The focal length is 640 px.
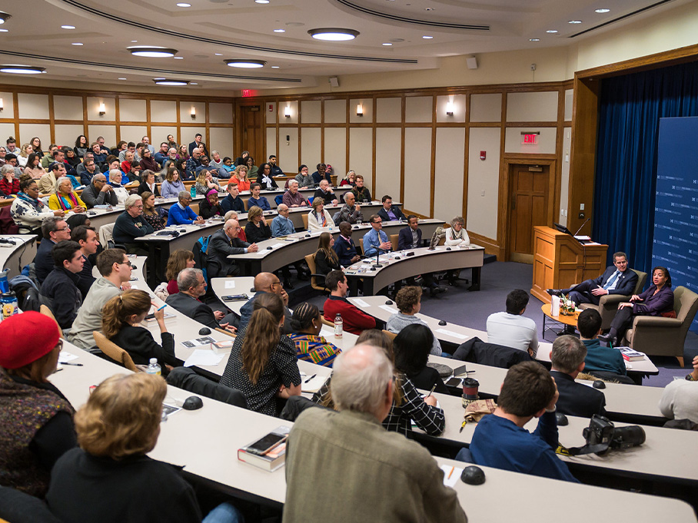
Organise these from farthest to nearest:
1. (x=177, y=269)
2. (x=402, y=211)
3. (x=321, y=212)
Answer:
(x=402, y=211), (x=321, y=212), (x=177, y=269)

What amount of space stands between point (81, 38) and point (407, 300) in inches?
303

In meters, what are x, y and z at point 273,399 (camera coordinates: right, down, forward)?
(-0.41, 0.75, 3.43)

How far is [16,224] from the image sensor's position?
26.6 feet

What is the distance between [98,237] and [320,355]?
570cm

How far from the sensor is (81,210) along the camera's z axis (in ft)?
30.8

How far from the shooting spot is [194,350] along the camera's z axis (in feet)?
14.7

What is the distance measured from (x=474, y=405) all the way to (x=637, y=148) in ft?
25.6

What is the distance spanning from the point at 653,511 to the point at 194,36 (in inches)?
388

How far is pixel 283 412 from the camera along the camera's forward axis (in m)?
3.15

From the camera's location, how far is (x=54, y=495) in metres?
1.86

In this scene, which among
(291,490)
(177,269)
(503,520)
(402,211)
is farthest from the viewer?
(402,211)

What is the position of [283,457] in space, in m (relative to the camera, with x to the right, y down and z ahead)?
(-0.27, 0.81, 2.61)

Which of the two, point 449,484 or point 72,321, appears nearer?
point 449,484

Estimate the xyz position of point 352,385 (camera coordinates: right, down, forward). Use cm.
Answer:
(1, 34, 177)

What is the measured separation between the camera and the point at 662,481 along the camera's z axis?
2894 millimetres

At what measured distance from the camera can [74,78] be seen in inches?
629

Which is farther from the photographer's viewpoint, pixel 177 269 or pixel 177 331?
pixel 177 269

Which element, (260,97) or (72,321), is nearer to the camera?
(72,321)

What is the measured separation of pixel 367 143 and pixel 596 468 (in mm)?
13551

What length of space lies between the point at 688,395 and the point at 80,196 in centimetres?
946

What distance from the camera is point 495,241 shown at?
1330cm

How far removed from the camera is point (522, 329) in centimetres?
508
